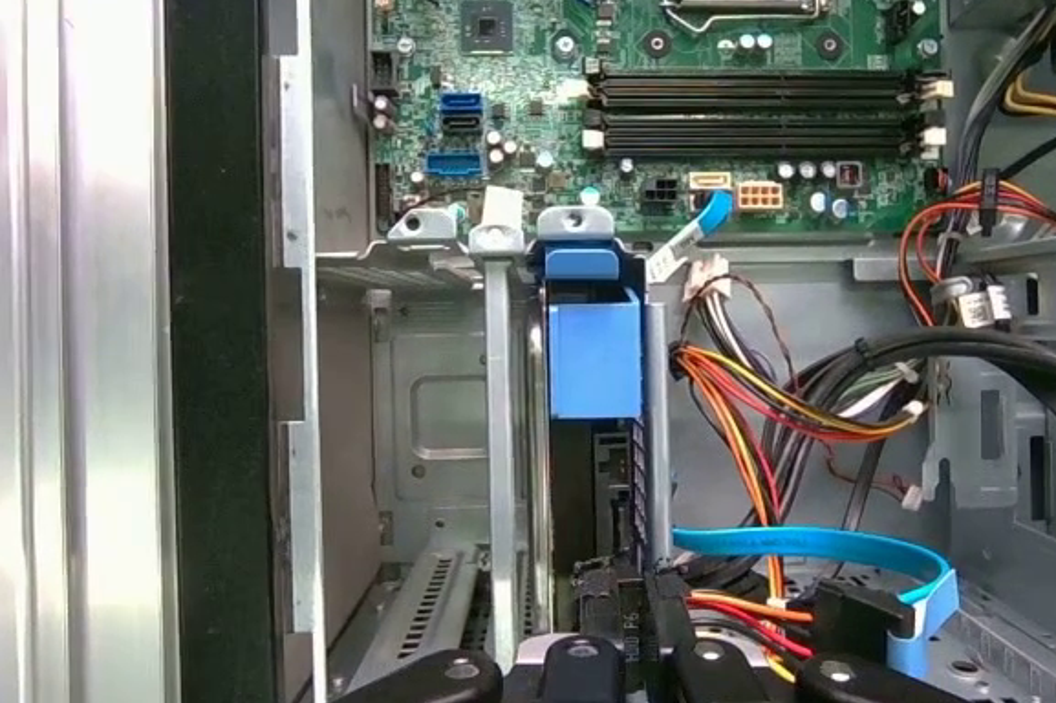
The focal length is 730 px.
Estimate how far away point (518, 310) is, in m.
0.175
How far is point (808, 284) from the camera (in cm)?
32.5
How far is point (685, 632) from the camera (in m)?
0.123
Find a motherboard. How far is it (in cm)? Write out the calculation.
Position in the image: (635, 44)
Opposite edges: (372, 54), (939, 54)
Size in the image = 939 − 372 = 567 px
Physical size ≈ 24.6 cm
Distance from the camera = focal length × physical size ÷ size in the image = 730 × 24.6 ÷ 567 = 31.7 cm
